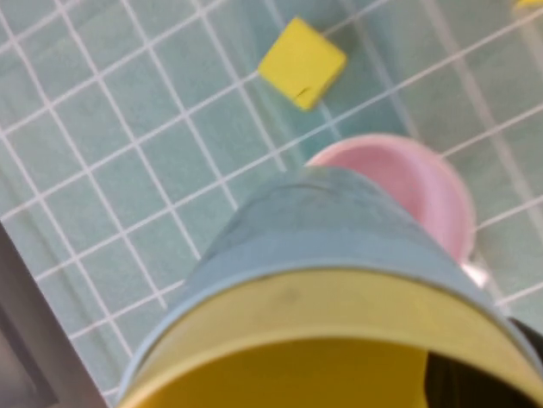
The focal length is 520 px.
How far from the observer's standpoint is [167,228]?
1.103 feet

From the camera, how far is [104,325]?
353 mm

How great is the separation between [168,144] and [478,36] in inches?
7.49

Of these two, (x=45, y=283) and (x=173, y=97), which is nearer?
(x=173, y=97)

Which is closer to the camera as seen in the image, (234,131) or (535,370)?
(535,370)

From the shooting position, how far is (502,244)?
0.302m

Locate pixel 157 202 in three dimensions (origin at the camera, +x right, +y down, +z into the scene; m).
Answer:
(-0.074, -0.001, 0.334)

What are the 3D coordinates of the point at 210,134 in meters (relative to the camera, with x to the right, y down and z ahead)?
(-0.038, -0.043, 0.324)

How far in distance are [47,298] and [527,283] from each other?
12.03 inches

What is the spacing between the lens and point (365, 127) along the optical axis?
309 mm

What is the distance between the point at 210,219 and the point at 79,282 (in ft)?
0.336

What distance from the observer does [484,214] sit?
304mm

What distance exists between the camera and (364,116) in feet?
1.011

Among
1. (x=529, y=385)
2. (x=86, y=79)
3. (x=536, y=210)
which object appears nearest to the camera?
(x=529, y=385)

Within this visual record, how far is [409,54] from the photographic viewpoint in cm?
29.9

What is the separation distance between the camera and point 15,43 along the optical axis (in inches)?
13.13

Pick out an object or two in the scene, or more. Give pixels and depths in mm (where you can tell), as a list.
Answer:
- pink cup [409,179]: 288 mm
- yellow cup [280,344]
- blue cup [315,222]

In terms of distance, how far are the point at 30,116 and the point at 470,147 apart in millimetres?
273
